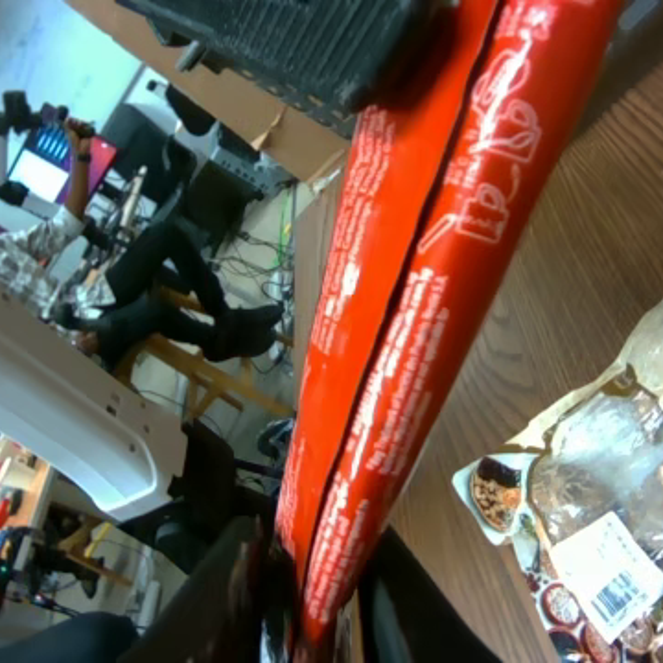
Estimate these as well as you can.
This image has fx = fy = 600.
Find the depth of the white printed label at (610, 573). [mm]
270

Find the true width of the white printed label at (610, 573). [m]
0.037

